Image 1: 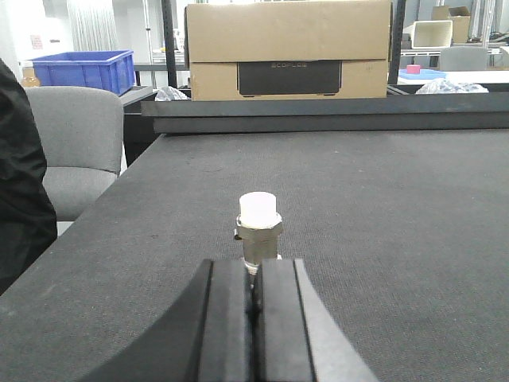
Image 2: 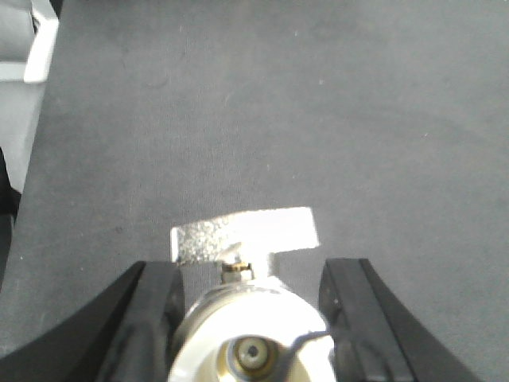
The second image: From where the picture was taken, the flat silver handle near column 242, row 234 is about 11.7 centimetres away.
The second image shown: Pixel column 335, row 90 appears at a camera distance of 62.0 centimetres.
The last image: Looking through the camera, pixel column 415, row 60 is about 65.6 centimetres away.
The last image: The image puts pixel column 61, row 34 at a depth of 70.2 centimetres.
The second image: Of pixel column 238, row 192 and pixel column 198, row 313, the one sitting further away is pixel column 238, row 192.
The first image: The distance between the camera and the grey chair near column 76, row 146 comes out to 122.1 centimetres.
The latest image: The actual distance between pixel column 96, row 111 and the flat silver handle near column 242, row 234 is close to 54.7 centimetres.
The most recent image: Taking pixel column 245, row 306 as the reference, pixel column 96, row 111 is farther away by 51.0 centimetres.
